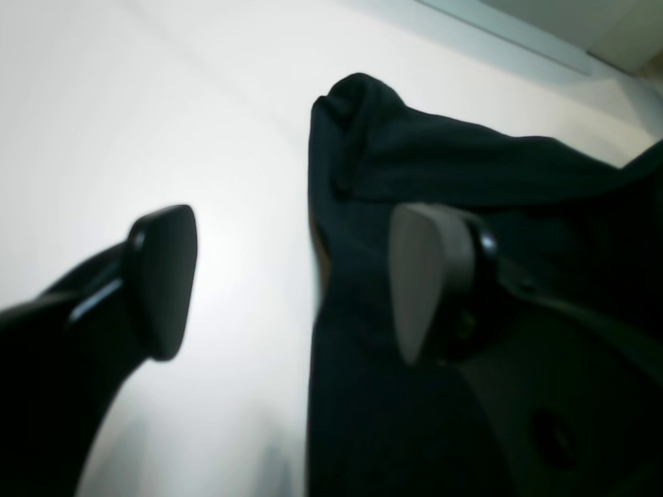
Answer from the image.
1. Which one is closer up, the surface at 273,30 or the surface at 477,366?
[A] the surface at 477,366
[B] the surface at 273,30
[A]
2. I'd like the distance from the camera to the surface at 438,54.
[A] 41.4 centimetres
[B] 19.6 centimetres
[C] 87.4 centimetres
[A]
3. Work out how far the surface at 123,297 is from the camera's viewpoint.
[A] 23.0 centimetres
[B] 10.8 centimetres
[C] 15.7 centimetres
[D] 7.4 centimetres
[D]
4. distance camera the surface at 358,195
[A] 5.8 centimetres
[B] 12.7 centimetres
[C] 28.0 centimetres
[C]
